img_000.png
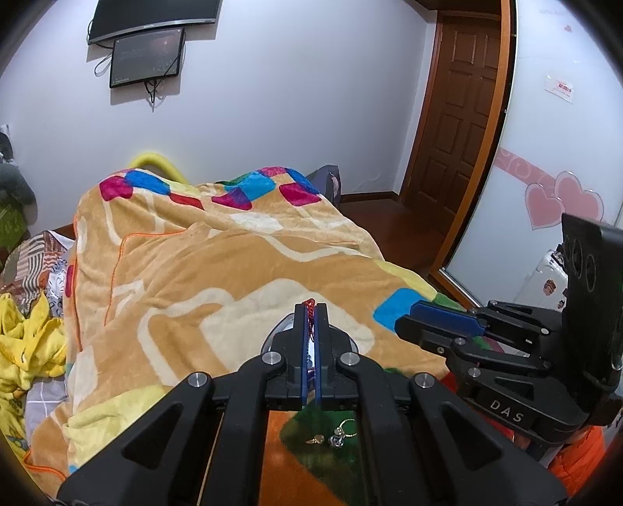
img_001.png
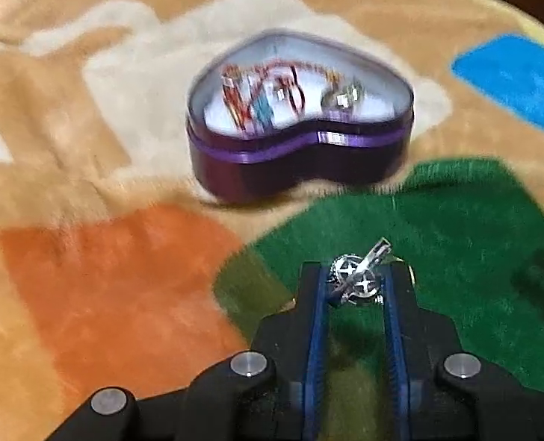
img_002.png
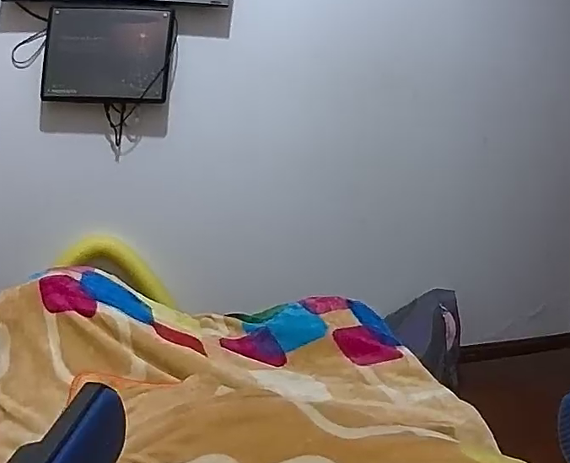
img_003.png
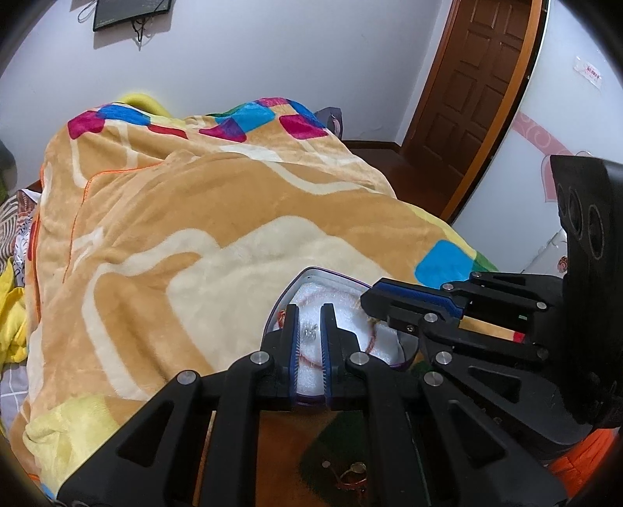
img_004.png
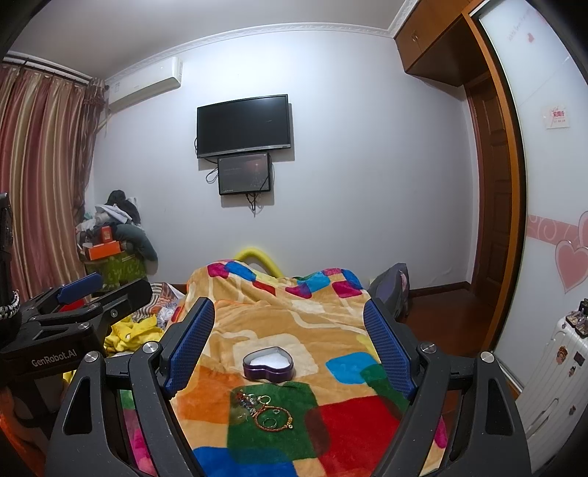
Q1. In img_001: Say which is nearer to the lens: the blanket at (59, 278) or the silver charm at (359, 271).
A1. silver charm

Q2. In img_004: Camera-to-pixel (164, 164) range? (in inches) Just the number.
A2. 64.0

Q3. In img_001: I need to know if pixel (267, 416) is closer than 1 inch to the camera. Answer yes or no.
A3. no

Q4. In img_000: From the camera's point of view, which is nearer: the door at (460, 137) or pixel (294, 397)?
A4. pixel (294, 397)

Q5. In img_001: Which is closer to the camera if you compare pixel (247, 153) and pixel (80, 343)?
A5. pixel (80, 343)

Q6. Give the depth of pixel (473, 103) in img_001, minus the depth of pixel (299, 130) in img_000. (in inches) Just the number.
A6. -46.5

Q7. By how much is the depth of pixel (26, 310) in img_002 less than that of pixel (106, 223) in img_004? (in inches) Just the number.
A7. 24.2

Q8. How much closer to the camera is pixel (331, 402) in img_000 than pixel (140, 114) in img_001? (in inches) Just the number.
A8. 6.2

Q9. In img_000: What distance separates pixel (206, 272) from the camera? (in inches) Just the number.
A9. 12.3

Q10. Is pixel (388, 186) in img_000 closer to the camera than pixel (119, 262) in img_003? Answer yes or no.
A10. no

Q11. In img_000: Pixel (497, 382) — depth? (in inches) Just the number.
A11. 2.9

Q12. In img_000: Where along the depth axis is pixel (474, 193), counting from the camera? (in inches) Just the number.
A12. 36.7

